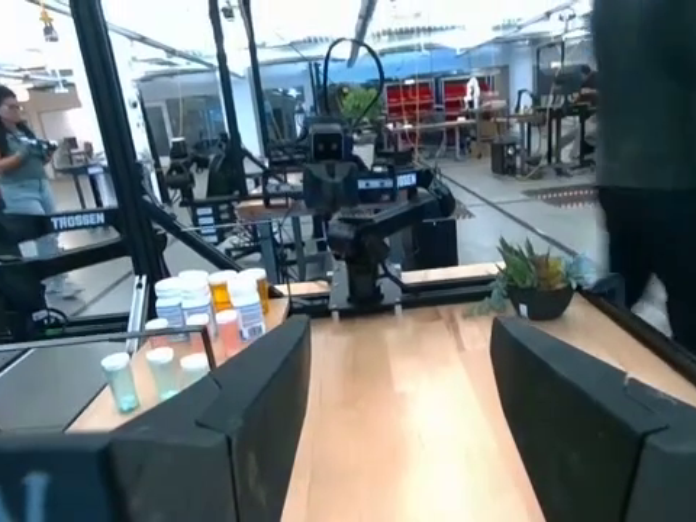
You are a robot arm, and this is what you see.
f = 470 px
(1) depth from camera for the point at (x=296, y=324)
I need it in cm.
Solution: about 9.8 centimetres
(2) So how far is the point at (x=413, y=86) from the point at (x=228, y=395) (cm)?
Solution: about 471.6 centimetres
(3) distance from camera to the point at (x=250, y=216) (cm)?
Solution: about 205.3 centimetres
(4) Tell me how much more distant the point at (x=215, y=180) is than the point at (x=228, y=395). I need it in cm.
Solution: about 222.2 centimetres
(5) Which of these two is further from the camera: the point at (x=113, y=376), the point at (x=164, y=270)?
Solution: the point at (x=164, y=270)
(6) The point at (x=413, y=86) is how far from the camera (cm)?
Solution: about 442.2 centimetres
